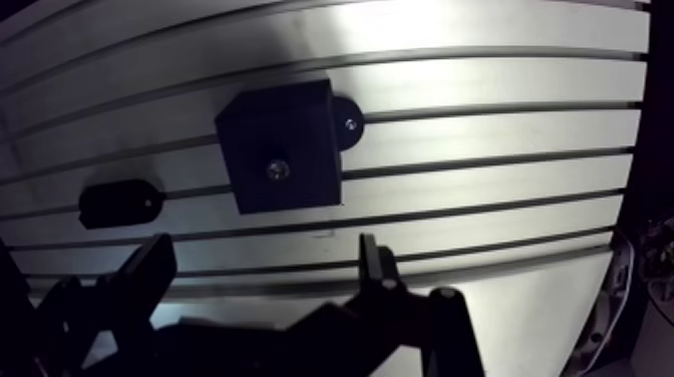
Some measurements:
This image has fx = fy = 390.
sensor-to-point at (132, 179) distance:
0.340 metres
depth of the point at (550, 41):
0.264 metres
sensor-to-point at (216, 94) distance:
0.299 metres
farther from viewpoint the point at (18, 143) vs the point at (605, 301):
the point at (605, 301)
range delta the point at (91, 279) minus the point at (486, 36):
0.147 metres
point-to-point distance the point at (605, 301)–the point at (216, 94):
0.525 metres
